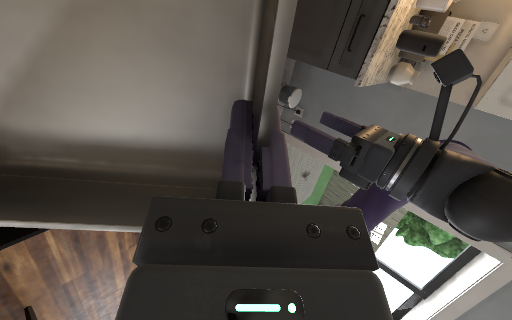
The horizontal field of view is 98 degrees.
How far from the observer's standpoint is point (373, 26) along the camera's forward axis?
103.3 cm

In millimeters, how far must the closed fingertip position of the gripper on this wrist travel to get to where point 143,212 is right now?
94

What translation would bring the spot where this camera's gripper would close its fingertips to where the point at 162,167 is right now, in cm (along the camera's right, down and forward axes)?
(-6.9, 3.3, 4.0)

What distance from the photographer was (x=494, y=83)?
3.418 ft

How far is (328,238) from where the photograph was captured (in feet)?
0.223

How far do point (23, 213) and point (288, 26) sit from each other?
0.174 meters

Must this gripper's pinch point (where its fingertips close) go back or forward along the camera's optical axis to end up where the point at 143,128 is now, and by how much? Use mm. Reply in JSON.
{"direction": "forward", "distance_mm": 20}

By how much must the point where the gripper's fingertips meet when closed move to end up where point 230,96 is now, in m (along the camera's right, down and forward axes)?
(-0.015, -0.012, 0.008)

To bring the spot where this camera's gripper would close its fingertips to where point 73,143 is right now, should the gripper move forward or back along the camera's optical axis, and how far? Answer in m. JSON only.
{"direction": "forward", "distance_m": 0.025}

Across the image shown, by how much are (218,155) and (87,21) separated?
100 millimetres

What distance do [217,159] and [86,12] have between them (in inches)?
4.15

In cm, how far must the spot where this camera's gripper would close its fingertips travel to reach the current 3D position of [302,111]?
203.9

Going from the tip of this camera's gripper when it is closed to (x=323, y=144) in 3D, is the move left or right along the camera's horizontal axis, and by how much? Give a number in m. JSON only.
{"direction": "right", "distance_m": 0.073}

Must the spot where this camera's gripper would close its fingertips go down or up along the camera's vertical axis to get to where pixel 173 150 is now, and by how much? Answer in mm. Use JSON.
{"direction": "down", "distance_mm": 20}

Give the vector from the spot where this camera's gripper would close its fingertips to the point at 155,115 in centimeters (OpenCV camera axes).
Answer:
(-6.3, -0.1, 1.4)

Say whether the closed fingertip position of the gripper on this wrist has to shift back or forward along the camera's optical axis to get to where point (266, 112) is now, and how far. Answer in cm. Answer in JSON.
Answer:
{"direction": "back", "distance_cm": 3.7}

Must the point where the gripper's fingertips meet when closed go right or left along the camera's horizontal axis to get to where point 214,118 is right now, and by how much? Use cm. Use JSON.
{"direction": "left", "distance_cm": 2.6}

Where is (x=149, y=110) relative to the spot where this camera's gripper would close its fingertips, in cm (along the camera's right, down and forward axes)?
(-6.6, -0.4, 1.2)

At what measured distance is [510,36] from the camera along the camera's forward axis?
1.179 m

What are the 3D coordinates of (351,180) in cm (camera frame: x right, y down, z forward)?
(11.2, 2.4, 26.2)
